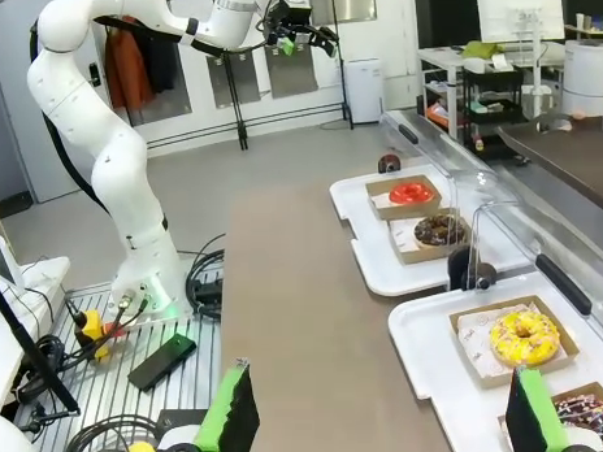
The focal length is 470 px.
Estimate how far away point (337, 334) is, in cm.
65.2
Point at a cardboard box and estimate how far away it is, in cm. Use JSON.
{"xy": [394, 212], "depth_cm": 90.6}
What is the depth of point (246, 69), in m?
3.72
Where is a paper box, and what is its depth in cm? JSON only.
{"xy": [489, 369], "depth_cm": 54.8}
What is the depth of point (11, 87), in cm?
325.2
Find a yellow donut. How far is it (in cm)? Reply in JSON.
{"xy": [524, 337], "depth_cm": 57.5}
